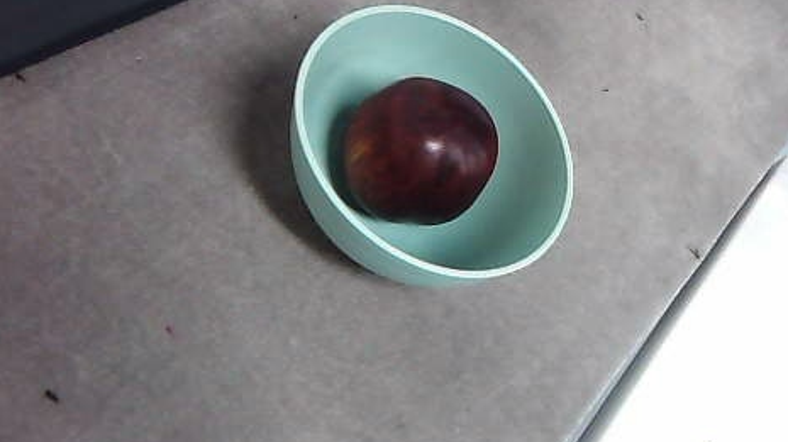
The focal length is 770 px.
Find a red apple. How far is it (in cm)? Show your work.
Location: (422, 138)
Edges: (344, 149), (497, 149)
Span in the image = 497 - 344 = 153 px
Real span: about 6.1 cm
Depth = focal length * real span / span in the image = 770 * 6.1 / 153 = 30.7 cm
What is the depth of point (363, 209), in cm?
32.5
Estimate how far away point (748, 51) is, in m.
0.529
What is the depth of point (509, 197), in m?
0.345
